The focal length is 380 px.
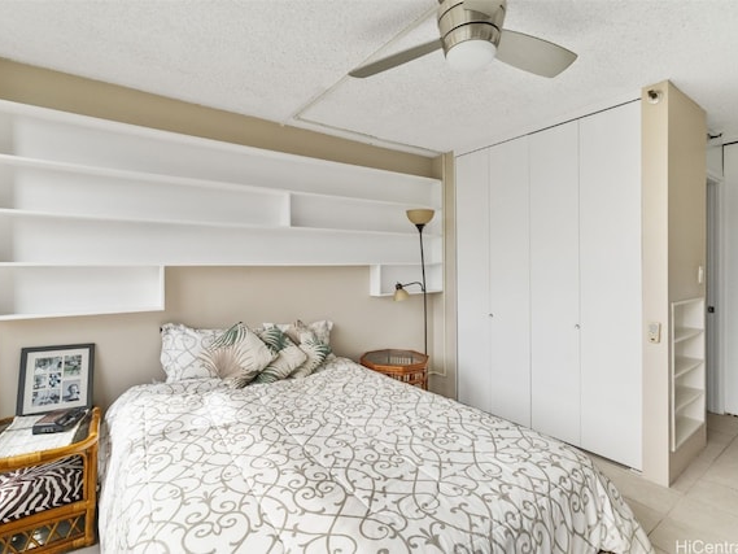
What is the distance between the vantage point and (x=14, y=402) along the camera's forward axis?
2.03 meters

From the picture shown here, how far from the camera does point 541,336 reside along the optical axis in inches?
116

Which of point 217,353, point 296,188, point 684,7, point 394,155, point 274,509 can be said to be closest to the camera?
point 274,509

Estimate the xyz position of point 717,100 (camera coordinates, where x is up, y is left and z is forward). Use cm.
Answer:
(116, -229, 253)

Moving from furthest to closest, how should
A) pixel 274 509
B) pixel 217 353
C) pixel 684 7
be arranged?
pixel 217 353 > pixel 684 7 > pixel 274 509

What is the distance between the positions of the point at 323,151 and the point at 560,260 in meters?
2.01

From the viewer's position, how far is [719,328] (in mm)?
3394

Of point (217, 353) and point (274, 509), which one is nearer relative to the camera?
point (274, 509)

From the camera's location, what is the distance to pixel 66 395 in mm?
2096

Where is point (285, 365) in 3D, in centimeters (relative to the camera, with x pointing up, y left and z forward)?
(-58, 54, 251)

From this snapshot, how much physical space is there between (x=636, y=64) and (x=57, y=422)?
3462mm

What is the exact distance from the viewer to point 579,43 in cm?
187

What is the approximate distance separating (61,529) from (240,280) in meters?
1.58

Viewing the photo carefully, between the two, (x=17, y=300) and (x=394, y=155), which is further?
(x=394, y=155)

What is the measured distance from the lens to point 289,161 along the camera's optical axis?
285 cm

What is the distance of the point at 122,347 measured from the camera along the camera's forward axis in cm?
230

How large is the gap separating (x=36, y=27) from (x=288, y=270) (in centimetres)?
185

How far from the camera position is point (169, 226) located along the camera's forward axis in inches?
95.2

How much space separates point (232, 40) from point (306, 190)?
1.24m

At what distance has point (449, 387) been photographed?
146 inches

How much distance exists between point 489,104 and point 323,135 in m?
1.29

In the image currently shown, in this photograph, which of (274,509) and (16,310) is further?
(16,310)

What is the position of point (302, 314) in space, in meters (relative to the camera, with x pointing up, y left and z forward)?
(-0.30, 0.52, 3.02)
